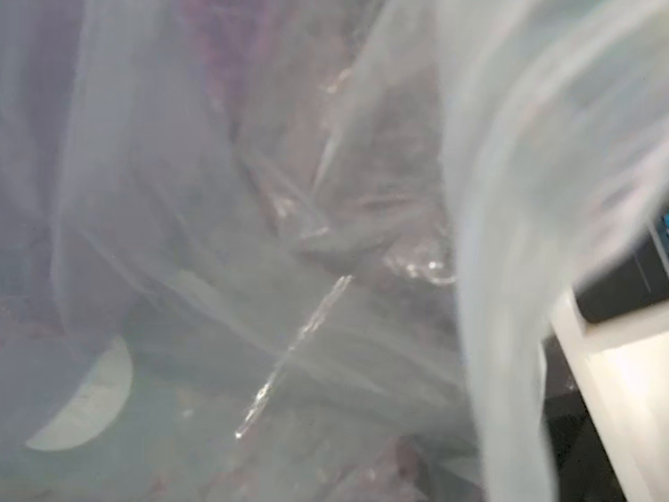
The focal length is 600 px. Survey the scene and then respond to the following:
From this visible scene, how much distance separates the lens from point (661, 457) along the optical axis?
13.7cm

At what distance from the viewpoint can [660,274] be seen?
0.123 metres

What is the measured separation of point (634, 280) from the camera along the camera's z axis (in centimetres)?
12.6

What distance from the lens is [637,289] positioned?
12.6 cm
